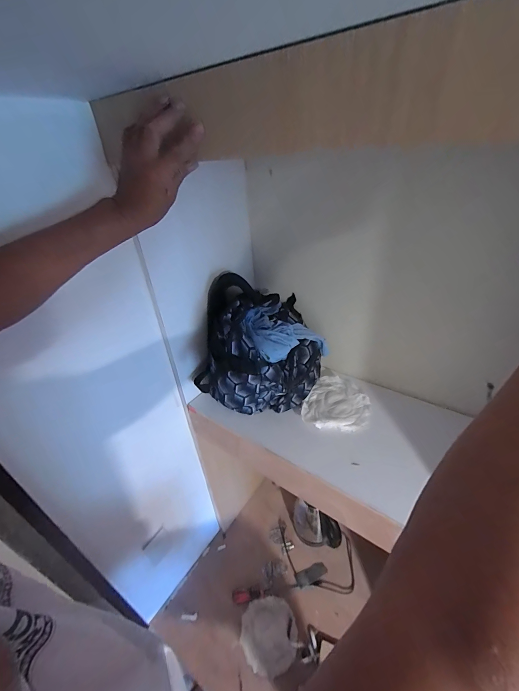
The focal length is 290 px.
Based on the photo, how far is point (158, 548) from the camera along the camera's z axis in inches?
33.59

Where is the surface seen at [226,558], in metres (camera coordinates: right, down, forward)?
(-0.121, 0.786, 1.088)

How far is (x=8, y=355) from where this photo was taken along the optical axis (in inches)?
16.75

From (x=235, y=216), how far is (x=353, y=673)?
658 mm

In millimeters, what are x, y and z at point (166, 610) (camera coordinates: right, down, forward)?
(-310, 887, 985)

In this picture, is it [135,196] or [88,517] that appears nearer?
[135,196]

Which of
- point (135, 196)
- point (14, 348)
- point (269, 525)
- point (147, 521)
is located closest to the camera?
point (135, 196)

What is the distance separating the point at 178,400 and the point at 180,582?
0.750 metres

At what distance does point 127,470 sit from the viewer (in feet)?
2.321

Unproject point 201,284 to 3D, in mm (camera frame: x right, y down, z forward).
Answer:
(-129, -135, 655)

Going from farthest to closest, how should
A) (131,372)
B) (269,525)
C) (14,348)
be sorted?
1. (269,525)
2. (131,372)
3. (14,348)

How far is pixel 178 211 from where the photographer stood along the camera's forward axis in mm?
478

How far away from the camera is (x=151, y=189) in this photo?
375 mm

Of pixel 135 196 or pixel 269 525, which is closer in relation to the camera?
pixel 135 196

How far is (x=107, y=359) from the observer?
1.863 feet

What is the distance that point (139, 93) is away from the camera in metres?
0.383

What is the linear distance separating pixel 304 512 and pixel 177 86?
122.4cm

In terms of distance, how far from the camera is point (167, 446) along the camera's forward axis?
0.792m

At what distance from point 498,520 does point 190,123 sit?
444 mm

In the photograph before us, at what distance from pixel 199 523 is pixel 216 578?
0.783 feet

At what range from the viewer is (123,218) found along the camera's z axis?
38.6 cm

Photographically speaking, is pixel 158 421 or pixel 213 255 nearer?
pixel 213 255

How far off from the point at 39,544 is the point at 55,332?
0.391 metres
